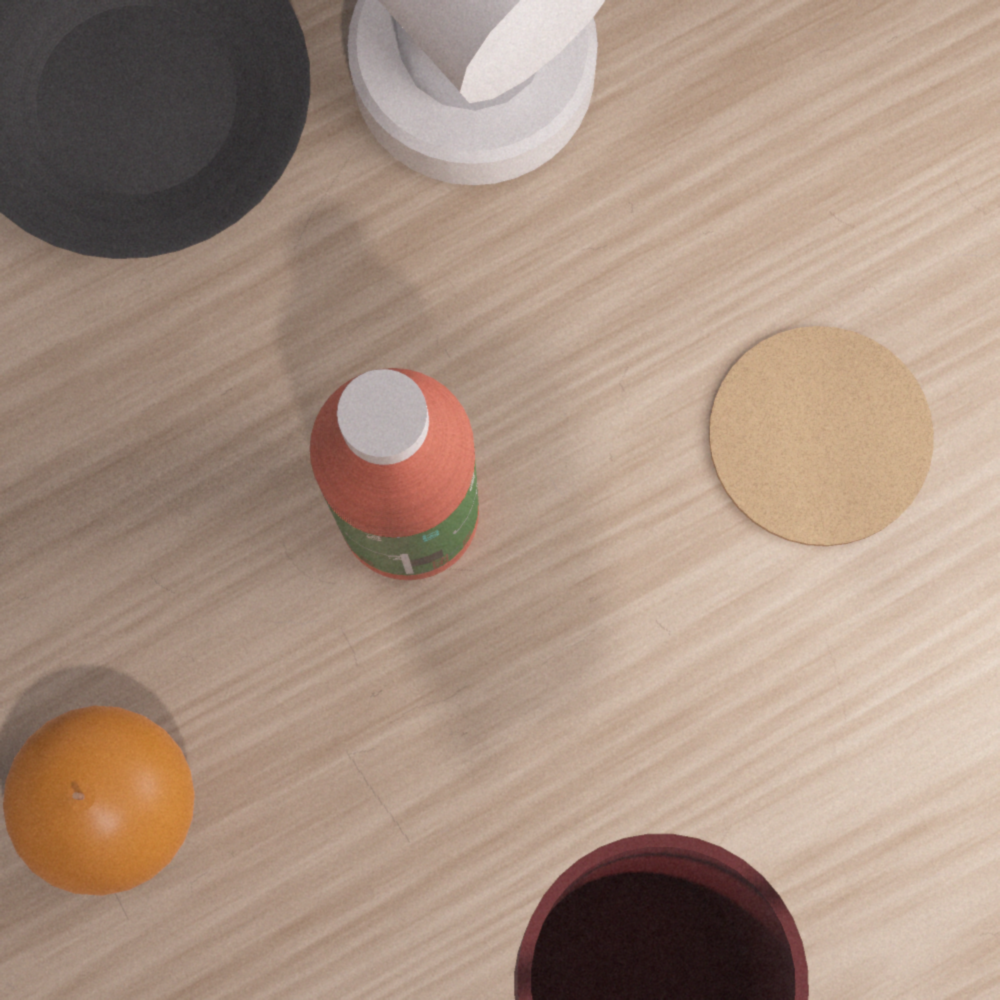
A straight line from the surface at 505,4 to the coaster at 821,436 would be 24.2 centimetres long.
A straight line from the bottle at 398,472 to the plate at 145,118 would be 27.3 centimetres long.
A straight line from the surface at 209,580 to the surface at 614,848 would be 42.0 centimetres long.
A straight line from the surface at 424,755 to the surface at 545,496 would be 12.0 centimetres long.
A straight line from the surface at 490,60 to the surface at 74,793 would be 31.5 centimetres long.
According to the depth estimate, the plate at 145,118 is 88.3 centimetres from the camera.
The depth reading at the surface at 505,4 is 72.3 centimetres.
